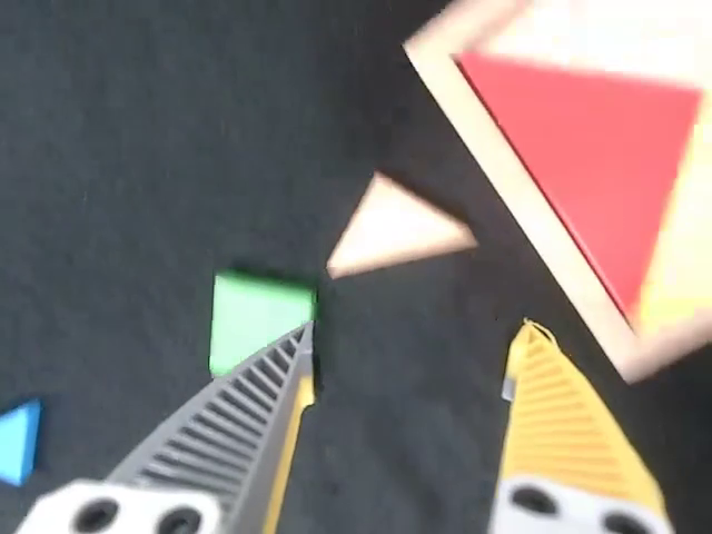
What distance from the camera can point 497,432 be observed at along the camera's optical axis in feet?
0.60

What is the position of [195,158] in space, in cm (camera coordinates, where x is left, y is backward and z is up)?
(5.1, -17.4, 3.5)

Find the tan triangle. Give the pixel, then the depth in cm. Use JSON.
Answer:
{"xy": [395, 228], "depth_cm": 17.0}

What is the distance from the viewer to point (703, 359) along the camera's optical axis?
168mm

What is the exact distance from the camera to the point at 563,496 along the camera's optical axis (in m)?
0.07

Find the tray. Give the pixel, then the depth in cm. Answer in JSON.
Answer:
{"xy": [501, 150], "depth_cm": 15.7}

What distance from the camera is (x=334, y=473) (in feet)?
0.65

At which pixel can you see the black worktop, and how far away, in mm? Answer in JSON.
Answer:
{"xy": [135, 134], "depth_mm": 176}

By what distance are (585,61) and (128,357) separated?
18.8cm

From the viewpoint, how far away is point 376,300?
0.18 metres

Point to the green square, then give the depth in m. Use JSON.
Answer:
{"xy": [258, 317], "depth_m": 0.175}

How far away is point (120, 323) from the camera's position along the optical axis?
7.68 inches

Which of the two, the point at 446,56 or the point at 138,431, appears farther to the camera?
the point at 138,431

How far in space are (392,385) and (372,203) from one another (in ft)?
0.22

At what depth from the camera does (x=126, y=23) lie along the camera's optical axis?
0.17m

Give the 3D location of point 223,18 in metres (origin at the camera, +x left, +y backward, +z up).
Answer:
(0.039, -0.162, 0.077)

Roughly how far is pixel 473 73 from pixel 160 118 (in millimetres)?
103

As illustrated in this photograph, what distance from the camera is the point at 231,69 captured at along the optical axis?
0.17 m

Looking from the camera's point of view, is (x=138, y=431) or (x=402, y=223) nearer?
(x=402, y=223)

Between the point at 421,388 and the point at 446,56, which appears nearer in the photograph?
the point at 446,56

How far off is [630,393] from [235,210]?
0.15 metres
